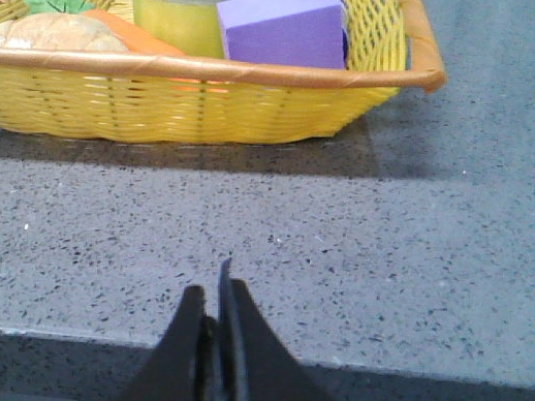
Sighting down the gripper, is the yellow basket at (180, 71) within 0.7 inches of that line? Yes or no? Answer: No.
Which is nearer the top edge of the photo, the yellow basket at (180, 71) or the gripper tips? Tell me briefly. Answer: The yellow basket at (180, 71) is nearer the top of the photo than the gripper tips.
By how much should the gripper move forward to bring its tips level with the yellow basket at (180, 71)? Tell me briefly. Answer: Roughly 5.5 inches.
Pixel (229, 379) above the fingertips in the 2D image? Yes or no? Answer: No.
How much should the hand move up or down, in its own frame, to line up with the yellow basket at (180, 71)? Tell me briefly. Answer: It's 1.4 inches up in the gripper's frame.
